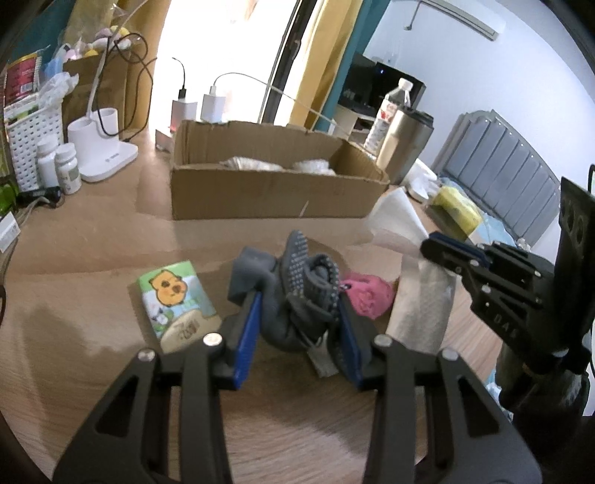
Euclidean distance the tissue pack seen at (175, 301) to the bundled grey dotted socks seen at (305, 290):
8.9 cm
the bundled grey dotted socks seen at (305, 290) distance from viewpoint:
11.4 cm
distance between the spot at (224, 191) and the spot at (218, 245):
5.2 cm
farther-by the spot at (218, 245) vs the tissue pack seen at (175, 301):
7.7 cm
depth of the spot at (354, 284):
18.1 cm
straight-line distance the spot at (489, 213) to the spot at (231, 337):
245.1 cm
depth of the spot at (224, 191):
20.3 cm
